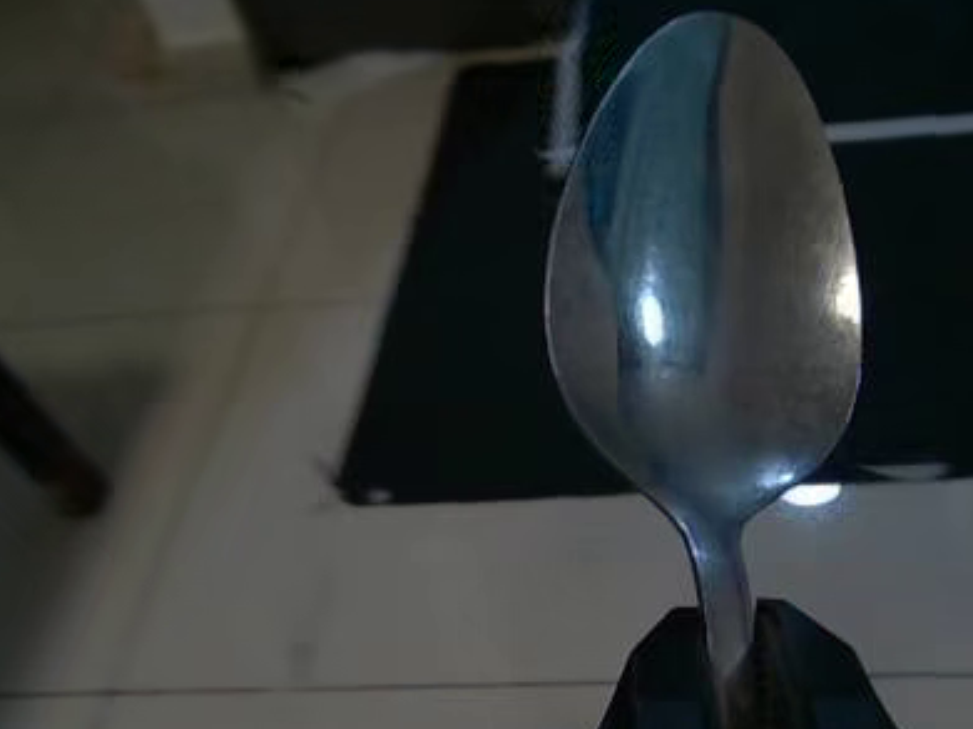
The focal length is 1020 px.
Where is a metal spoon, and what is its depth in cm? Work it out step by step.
Location: (705, 299)
Endpoints: (593, 438), (848, 413)
Apparent span = sqrt((848 - 593)^2 + (438 - 413)^2) = 256 px
Real span: about 3.1 cm
Depth = focal length * real span / apparent span = 1020 * 3.1 / 256 = 12.4 cm
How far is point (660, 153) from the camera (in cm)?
12.2
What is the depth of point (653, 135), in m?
0.123
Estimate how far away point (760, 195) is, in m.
0.123
